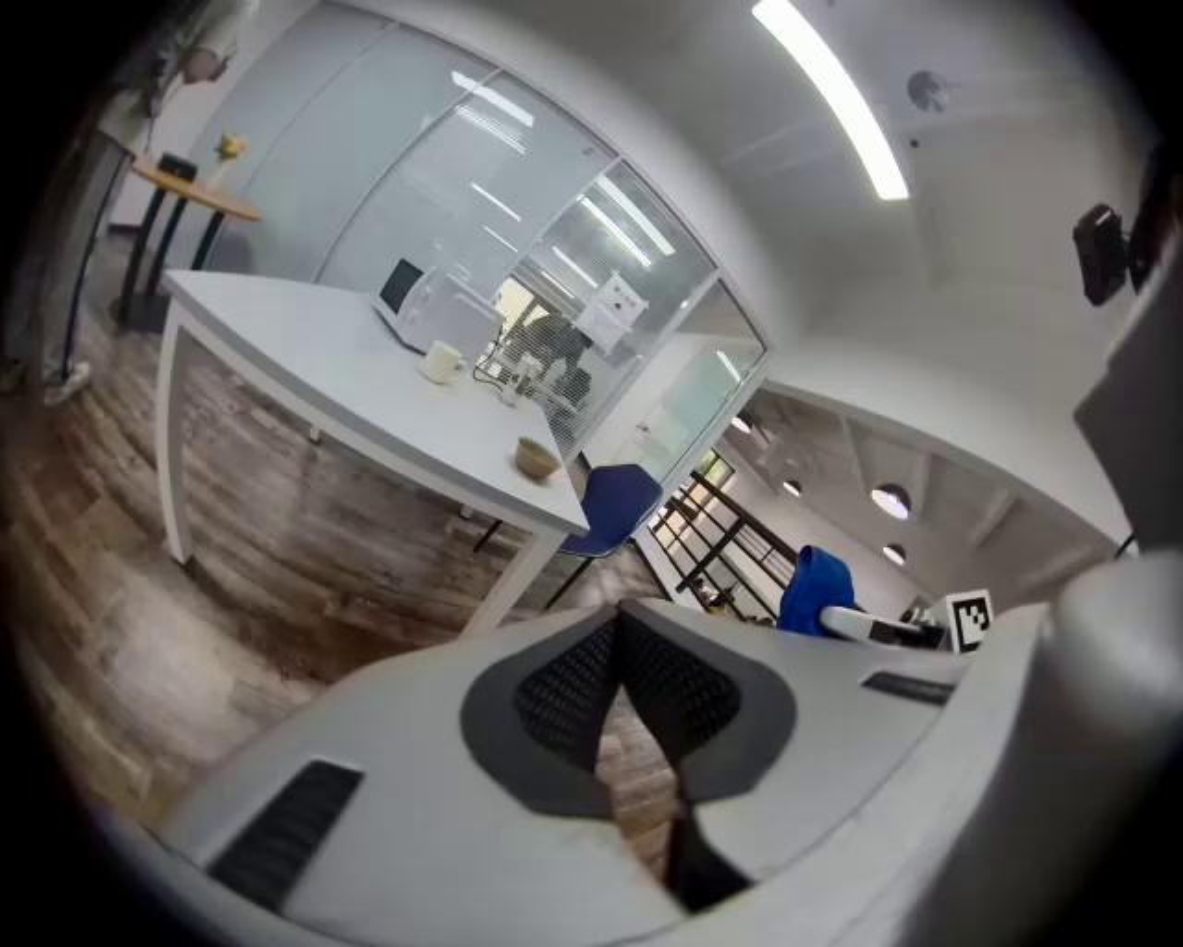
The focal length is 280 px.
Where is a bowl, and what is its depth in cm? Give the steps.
Position in the image: (535, 459)
Opposite edges: (516, 448), (553, 473)
Apparent size = √((553 - 516)² + (473 - 448)²) = 45 px
Physical size ≈ 9.2 cm
Distance from the camera = focal length · physical size / apparent size = 280 · 9.2 / 45 = 57.2 cm
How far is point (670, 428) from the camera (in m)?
2.735
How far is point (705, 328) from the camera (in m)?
2.177
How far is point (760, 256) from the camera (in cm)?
185.6
